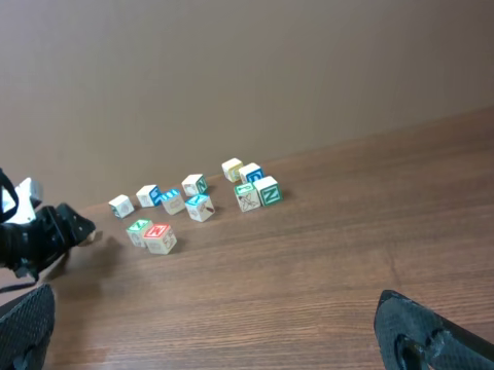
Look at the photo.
Input: Coming at the small wooden cube at pixel 246,194 from the side opposite the pale wooden cube at pixel 160,237: is that the right or left in the camera image?
Output: right
Input: Listing the small wooden cube at pixel 246,194 and the pale wooden cube at pixel 160,237 by position from left to right, someone accidentally reversed the order. Which ended up first, the small wooden cube at pixel 246,194 or the pale wooden cube at pixel 160,237?
Output: the small wooden cube
